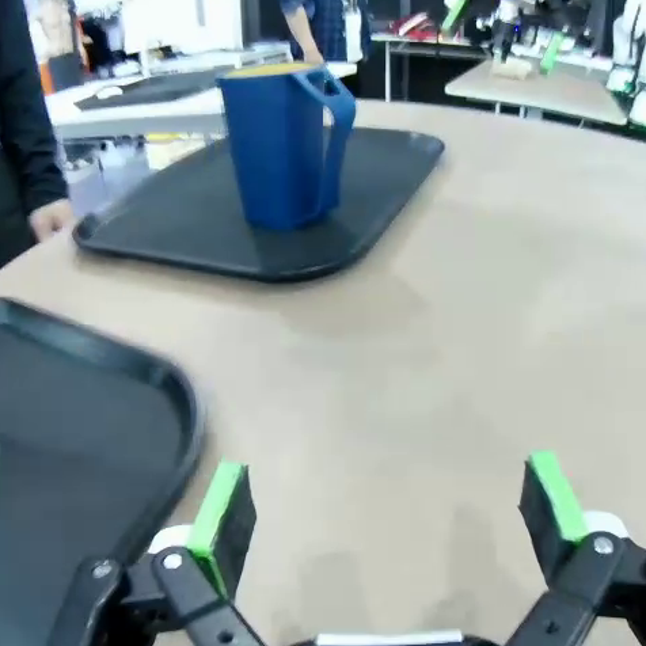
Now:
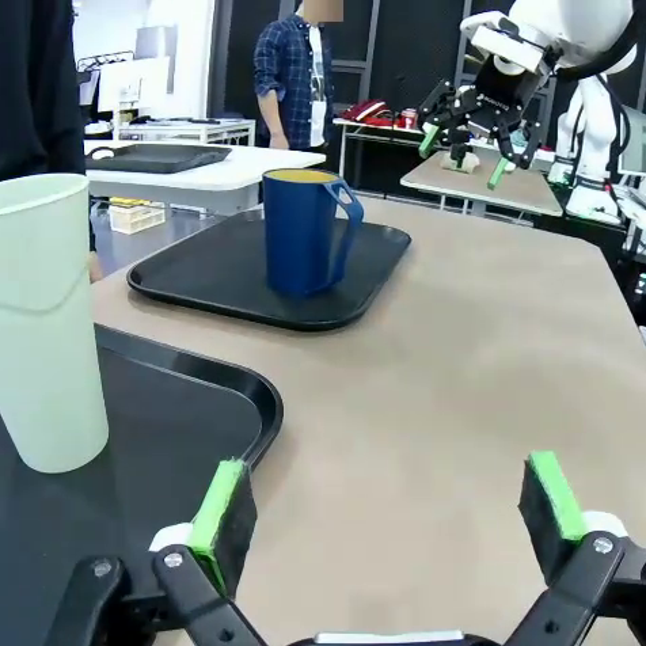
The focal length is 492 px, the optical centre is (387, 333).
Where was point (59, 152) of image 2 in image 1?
[16, 96]
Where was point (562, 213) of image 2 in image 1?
[626, 122]
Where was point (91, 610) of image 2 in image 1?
on the gripper
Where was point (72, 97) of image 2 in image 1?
[22, 36]
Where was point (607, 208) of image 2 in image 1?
out of view
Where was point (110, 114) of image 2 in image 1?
[138, 54]
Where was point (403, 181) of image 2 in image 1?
[449, 89]
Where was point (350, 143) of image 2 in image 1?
[395, 59]
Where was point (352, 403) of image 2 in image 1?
[327, 406]
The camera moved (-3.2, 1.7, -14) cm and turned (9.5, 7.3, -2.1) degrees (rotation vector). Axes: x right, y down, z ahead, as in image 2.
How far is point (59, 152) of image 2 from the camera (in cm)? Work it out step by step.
In image 1: (16, 96)
Lens distortion: too large to triangulate
Depth by eye ≈ 53.5 cm
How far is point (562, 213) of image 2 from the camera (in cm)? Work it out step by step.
In image 1: (626, 122)
Lens distortion: too large to triangulate
Depth by eye ≈ 171.0 cm
